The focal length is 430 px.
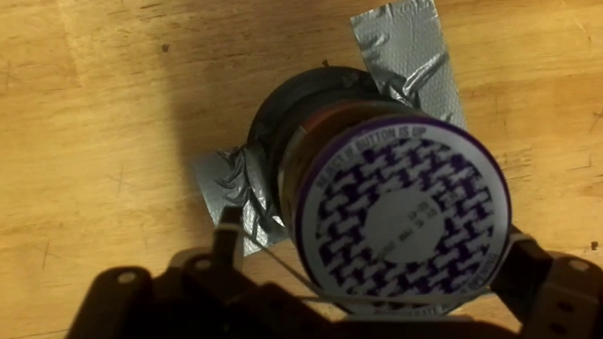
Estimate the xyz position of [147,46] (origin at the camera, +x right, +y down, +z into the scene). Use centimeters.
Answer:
(-8.6, -6.9, 23.4)

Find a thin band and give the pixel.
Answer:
(397, 300)

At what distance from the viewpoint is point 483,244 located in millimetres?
139

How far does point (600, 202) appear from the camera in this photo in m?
0.281

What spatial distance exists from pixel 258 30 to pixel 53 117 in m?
0.128

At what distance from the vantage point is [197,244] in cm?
26.6

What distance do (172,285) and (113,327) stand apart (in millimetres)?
26

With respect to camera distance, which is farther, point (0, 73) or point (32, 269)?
point (32, 269)

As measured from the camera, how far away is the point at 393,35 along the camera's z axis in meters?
0.245

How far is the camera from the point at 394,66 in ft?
0.817

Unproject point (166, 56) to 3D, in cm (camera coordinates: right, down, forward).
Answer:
(-7.6, -6.4, 23.6)

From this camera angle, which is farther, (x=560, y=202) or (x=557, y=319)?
(x=560, y=202)

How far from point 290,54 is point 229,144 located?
0.207 ft

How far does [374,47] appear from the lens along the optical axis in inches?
9.66

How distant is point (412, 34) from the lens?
0.806 ft

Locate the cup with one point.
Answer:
(403,218)

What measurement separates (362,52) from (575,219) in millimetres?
174

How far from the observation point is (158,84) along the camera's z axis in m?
0.240

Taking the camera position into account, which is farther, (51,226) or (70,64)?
(51,226)
